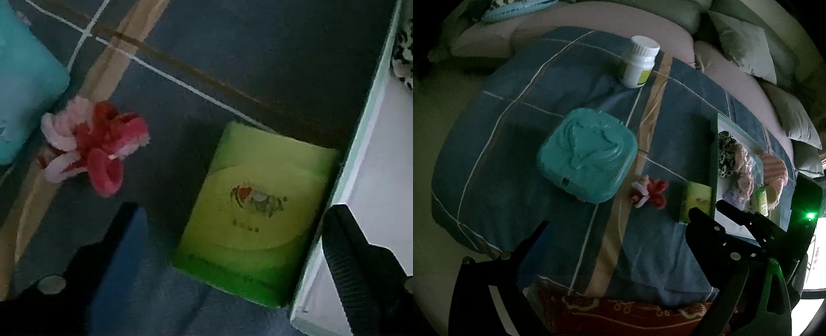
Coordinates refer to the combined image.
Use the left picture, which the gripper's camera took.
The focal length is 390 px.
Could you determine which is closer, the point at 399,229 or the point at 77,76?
the point at 399,229

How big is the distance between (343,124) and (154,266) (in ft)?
0.333

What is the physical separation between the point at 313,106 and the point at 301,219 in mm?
56

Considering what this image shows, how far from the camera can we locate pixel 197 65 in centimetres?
18.1

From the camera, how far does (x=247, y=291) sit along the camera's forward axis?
13.2cm

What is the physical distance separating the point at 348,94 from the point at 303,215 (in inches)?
2.46

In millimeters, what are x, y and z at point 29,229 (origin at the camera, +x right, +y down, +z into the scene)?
(-90, 34, 181)

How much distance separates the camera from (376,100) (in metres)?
0.144

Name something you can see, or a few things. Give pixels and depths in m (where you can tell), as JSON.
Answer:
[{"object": "white tray", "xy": [375, 106]}, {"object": "green tissue pack", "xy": [255, 219], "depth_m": 0.137}]

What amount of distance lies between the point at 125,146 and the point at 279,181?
0.069 meters

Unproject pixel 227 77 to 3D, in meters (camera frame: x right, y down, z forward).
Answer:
(0.010, -0.042, 0.176)

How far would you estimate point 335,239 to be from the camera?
0.351 feet

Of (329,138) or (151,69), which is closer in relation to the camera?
(329,138)

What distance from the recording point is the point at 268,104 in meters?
0.168

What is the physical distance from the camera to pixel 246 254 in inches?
5.31

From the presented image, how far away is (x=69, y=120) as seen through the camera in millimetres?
165

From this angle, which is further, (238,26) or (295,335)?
(238,26)

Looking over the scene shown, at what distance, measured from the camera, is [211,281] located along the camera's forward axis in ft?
0.449
